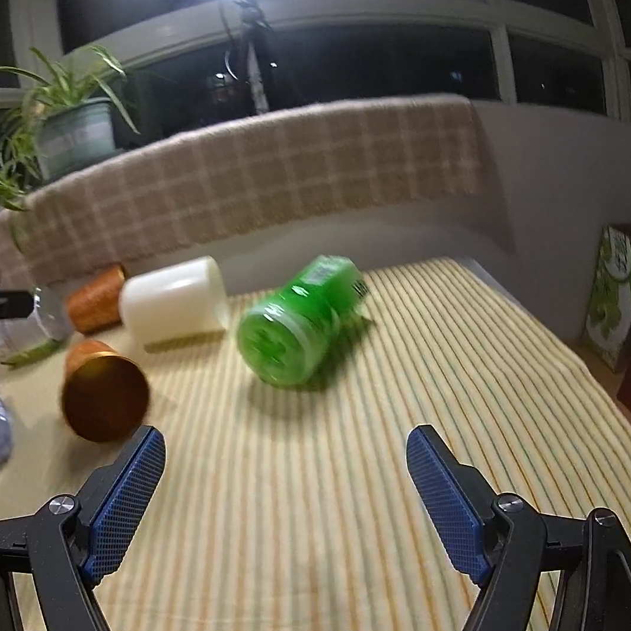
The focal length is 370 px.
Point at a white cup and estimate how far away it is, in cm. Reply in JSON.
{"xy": [182, 299], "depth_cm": 32.1}
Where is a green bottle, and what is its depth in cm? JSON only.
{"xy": [287, 331], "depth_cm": 24.2}
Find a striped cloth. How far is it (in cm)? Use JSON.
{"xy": [287, 554], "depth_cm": 16.3}
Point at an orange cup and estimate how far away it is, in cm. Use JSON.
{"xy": [107, 393], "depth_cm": 26.5}
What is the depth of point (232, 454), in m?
0.228
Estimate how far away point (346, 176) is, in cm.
39.2
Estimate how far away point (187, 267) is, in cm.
32.8
